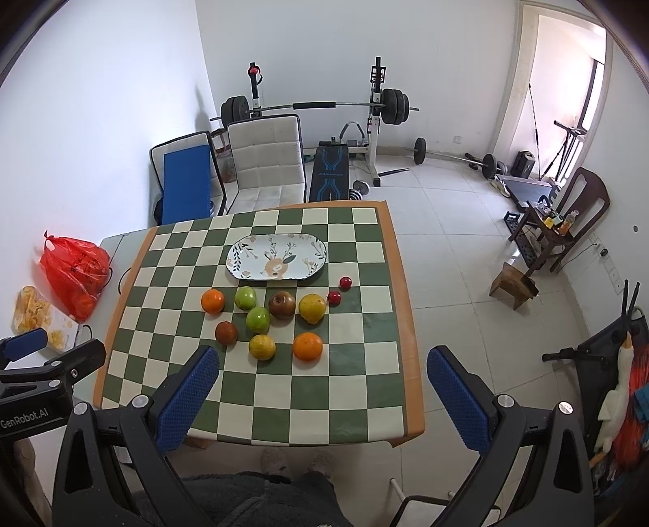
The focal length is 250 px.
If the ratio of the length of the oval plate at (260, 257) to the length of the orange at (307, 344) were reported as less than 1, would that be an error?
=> Yes.
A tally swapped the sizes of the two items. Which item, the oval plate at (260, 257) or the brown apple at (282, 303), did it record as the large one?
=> The brown apple.
